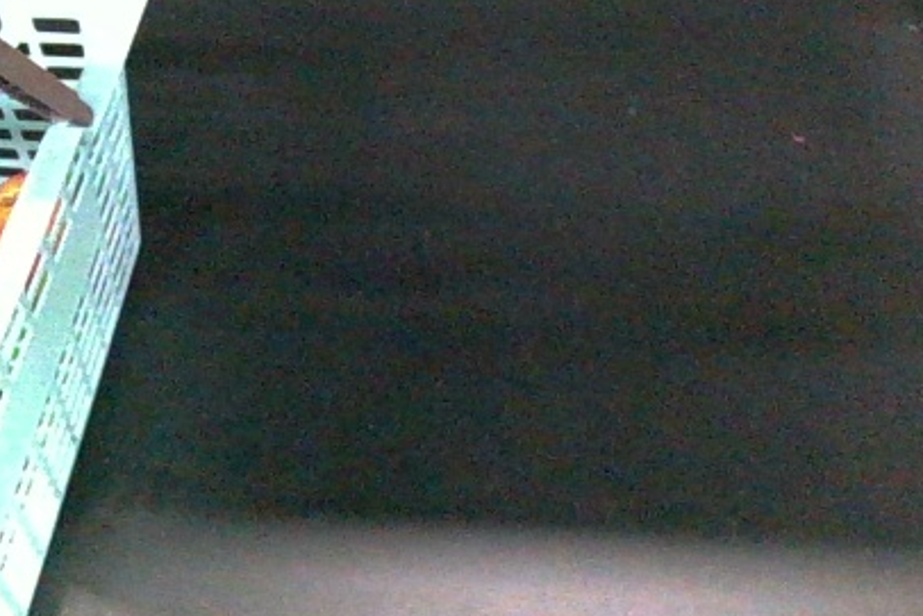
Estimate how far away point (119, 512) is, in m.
0.49
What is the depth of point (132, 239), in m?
0.57
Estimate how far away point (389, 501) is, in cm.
49.6
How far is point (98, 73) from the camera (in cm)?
42.2
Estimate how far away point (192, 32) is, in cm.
42.9
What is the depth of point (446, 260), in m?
0.57
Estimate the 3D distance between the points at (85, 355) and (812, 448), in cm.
44.9
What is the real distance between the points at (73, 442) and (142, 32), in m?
0.22
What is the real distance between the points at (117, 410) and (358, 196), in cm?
21.1
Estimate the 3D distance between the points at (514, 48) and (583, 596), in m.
0.45
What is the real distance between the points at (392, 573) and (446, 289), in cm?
19.5
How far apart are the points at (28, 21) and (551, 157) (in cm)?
43.6
